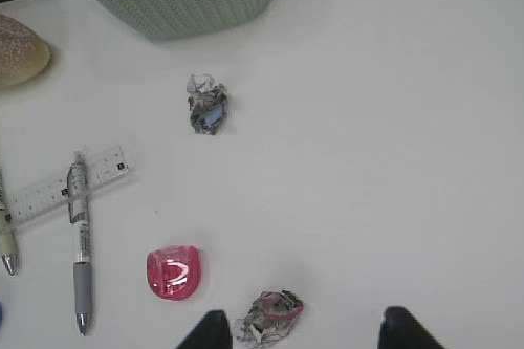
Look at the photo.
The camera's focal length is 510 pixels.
- the pink sharpener grip opening (meters): 0.039
- the basket range from camera (meters): 0.397
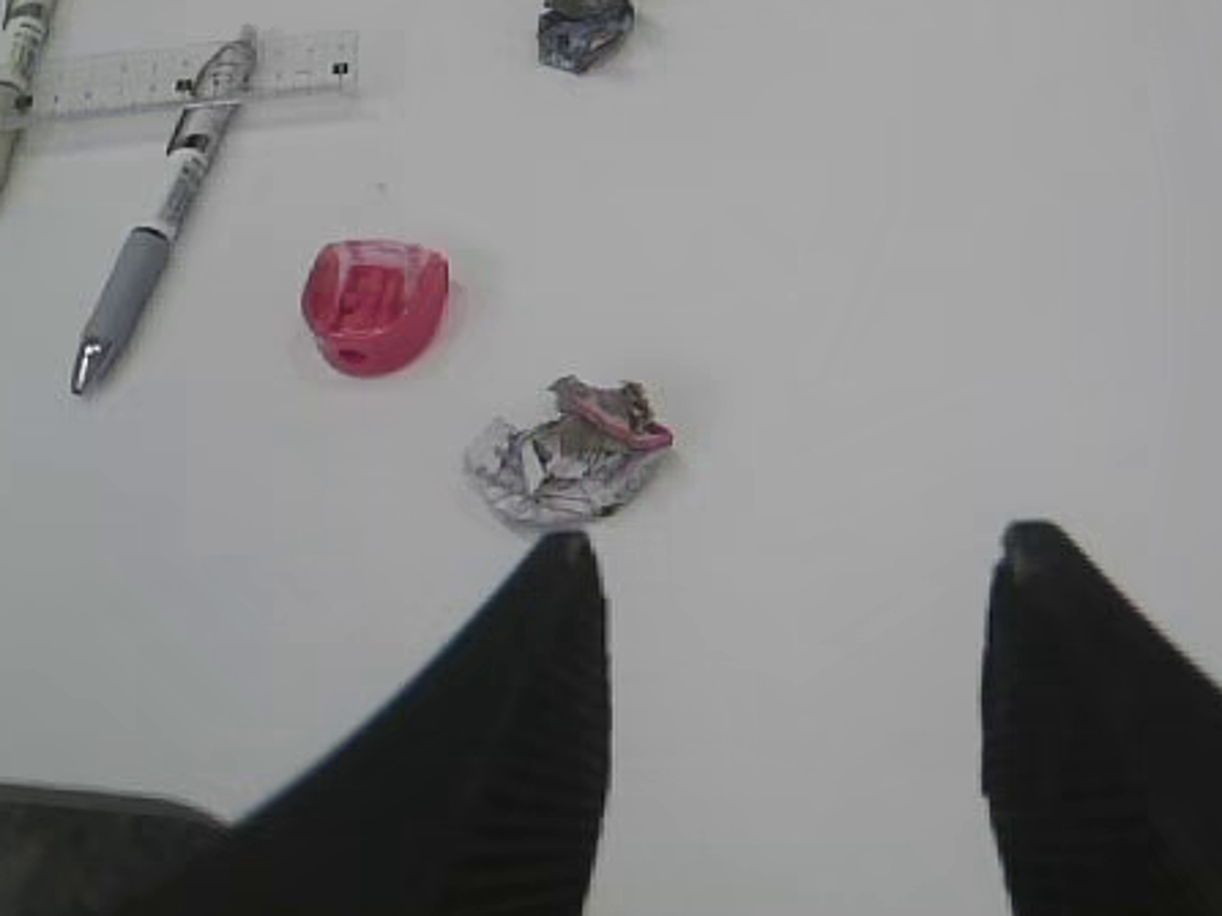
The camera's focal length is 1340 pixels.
- the pink sharpener range from camera (meters): 0.389
